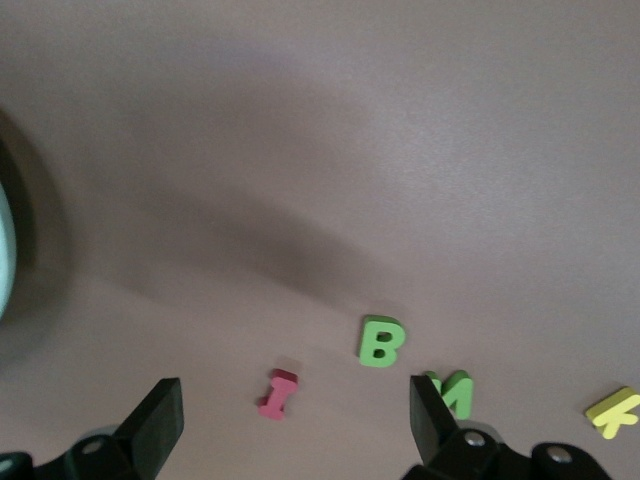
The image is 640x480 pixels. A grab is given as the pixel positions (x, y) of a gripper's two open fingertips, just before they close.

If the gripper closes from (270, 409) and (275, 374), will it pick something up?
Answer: No

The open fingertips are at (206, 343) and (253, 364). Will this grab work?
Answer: No

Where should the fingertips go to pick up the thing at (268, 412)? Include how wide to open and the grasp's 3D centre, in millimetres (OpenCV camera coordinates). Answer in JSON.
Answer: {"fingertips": [[272, 434], [283, 347]], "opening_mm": 68, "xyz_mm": [-29, 98, 249]}

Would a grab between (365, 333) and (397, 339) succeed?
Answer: No

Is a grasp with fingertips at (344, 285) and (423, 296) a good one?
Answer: No

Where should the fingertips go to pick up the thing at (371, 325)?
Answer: [[342, 335], [418, 345]]

